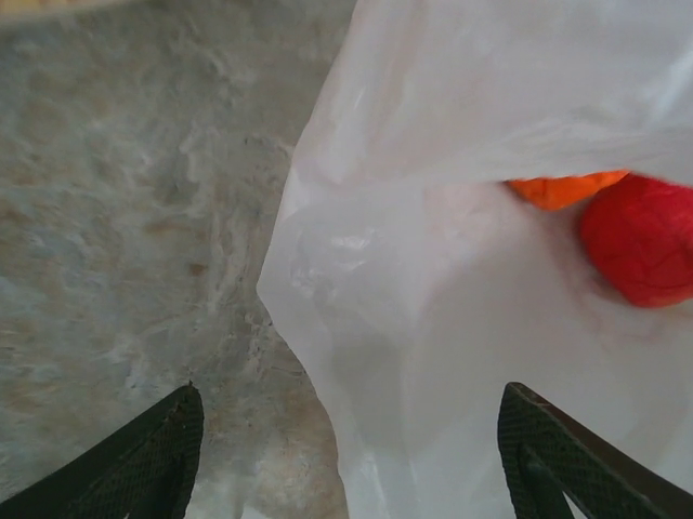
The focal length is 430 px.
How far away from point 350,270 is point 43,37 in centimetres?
12.2

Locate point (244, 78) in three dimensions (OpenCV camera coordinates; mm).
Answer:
(-37, -67, 155)

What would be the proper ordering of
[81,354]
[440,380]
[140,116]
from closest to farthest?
[81,354] → [140,116] → [440,380]

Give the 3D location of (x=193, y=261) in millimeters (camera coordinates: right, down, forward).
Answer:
(-48, 0, 134)

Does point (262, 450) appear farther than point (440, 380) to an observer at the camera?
No

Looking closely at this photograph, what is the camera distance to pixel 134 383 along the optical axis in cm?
12.0

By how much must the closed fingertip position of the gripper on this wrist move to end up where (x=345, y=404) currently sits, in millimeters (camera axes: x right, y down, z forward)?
(-1, 16, 49)

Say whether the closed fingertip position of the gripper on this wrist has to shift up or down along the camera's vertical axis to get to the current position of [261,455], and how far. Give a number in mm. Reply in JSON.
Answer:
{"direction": "down", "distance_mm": 27}

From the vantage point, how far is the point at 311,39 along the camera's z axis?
171 mm

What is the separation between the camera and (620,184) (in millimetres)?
187

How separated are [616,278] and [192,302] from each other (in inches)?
7.26

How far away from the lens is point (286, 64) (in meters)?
0.16

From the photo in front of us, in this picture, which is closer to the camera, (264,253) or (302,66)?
(264,253)

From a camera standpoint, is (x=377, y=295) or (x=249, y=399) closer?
(x=249, y=399)

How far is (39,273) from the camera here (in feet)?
0.38

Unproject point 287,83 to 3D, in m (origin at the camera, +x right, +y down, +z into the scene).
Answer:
(-0.022, -0.068, 0.162)

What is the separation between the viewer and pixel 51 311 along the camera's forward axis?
11.6 cm

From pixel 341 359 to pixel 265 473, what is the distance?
0.140ft

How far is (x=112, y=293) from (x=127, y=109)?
60 millimetres

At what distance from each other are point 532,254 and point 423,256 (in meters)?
0.06

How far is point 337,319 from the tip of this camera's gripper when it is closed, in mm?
55

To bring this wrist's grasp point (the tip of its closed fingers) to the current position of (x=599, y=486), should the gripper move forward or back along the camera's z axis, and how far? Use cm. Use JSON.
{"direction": "back", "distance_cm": 3.7}

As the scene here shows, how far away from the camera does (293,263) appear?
0.15 metres

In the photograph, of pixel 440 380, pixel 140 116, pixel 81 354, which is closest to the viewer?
pixel 81 354

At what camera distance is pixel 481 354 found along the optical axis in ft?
0.56

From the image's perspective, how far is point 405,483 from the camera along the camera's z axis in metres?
0.15

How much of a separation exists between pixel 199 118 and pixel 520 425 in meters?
0.13
